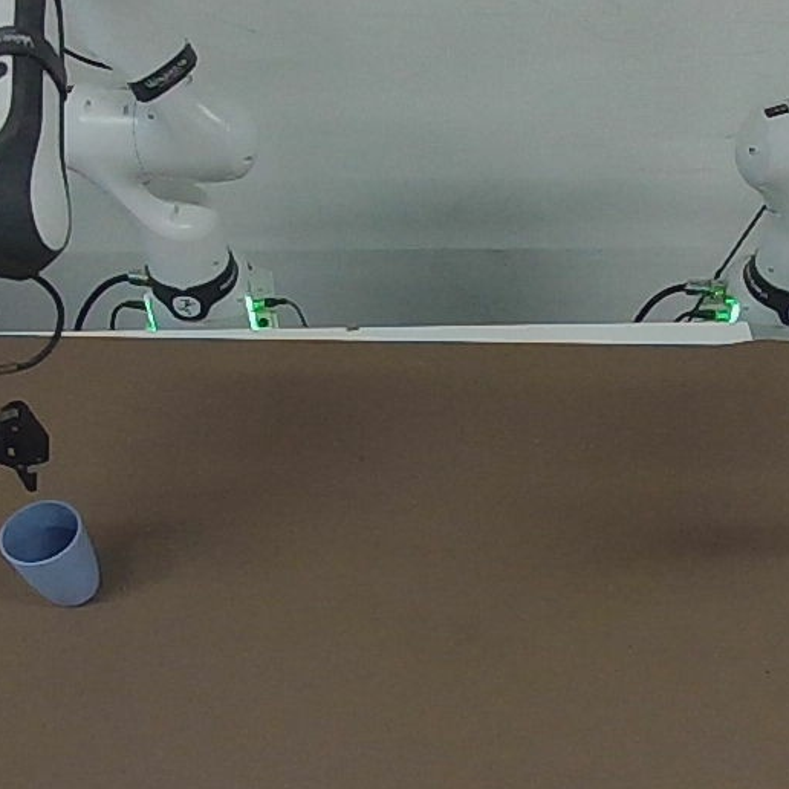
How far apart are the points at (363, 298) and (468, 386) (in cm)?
85.9
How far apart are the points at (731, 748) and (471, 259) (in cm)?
127.6
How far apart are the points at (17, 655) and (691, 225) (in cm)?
145.2
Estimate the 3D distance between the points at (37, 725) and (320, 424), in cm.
46.3
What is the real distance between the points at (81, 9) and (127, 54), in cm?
5.7
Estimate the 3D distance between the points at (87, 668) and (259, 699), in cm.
18.2
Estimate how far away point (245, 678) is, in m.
0.96
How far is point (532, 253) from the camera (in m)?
1.90
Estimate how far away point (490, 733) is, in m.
0.93
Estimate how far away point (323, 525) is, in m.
1.07
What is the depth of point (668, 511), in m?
1.09
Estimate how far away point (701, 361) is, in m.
1.23
